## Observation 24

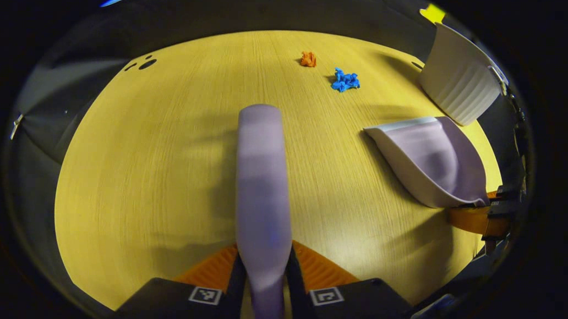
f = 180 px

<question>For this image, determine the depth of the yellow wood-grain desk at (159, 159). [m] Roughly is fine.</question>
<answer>approximately 0.17 m</answer>
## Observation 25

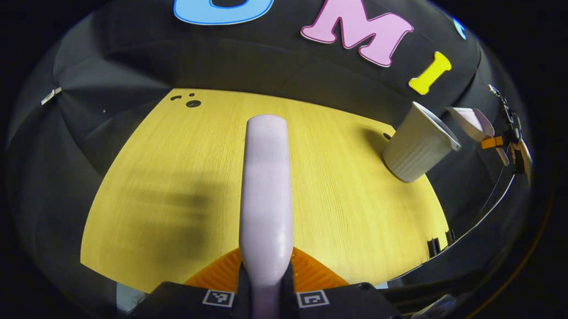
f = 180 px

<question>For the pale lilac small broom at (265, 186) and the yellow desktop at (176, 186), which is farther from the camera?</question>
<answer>the yellow desktop</answer>
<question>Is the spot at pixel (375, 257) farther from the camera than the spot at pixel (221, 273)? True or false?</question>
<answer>true</answer>
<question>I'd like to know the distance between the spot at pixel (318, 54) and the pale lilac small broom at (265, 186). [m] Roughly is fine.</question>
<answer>approximately 0.62 m</answer>
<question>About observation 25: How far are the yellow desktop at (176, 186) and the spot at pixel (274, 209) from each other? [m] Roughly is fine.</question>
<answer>approximately 0.30 m</answer>
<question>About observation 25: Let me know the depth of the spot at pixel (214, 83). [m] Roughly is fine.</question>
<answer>approximately 0.61 m</answer>
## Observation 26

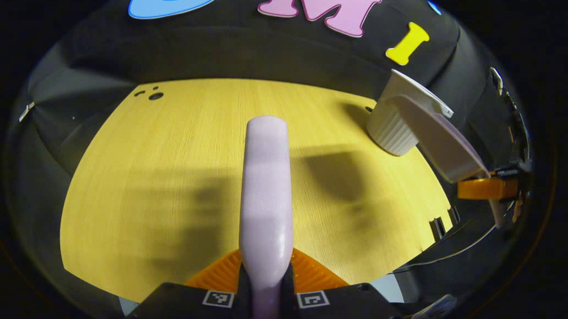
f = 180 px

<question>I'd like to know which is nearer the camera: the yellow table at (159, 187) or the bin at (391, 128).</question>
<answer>the yellow table</answer>
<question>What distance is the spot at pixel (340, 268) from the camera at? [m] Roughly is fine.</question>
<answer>approximately 0.23 m</answer>
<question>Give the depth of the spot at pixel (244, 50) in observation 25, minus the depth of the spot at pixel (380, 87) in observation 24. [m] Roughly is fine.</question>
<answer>0.22 m</answer>
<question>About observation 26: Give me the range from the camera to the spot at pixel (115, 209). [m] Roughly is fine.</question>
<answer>approximately 0.19 m</answer>
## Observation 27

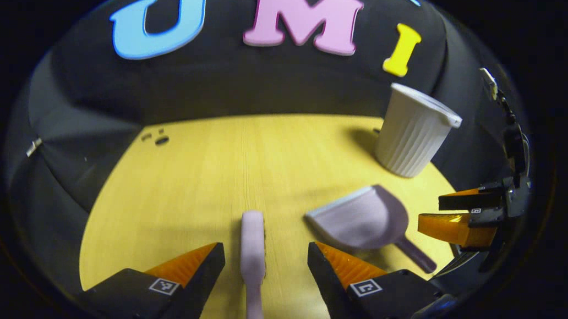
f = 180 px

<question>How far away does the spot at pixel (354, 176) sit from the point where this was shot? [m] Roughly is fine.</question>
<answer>approximately 0.43 m</answer>
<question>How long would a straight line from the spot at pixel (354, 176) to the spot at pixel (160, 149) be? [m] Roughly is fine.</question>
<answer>approximately 0.58 m</answer>
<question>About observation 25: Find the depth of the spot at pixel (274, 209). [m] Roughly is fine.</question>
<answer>approximately 0.11 m</answer>
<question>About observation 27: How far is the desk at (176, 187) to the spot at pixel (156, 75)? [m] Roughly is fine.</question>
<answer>approximately 0.45 m</answer>
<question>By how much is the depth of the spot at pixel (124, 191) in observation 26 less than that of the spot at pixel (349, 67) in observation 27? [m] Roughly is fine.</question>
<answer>0.31 m</answer>
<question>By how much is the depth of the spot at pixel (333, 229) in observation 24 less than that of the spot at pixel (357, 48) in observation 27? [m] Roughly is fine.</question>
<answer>0.32 m</answer>
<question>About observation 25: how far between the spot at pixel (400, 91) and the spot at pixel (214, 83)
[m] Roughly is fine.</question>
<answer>approximately 0.82 m</answer>
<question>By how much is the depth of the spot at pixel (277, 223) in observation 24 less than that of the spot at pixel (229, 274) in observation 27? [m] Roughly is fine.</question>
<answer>0.11 m</answer>
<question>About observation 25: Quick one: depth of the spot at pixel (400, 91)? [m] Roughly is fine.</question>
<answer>approximately 0.62 m</answer>
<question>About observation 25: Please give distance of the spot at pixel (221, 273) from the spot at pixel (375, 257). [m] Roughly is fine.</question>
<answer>approximately 0.38 m</answer>
